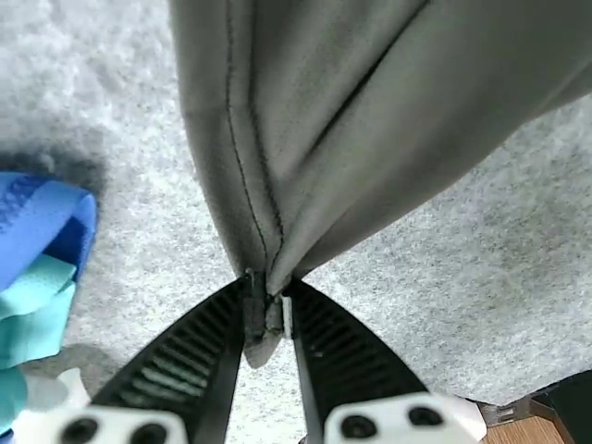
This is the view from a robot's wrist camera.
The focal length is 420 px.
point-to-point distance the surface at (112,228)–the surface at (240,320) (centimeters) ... 6.3
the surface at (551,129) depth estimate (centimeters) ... 14.6
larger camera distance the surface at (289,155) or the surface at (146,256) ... surface at (146,256)
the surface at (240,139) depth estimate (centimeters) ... 12.6
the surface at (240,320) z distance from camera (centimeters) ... 11.3
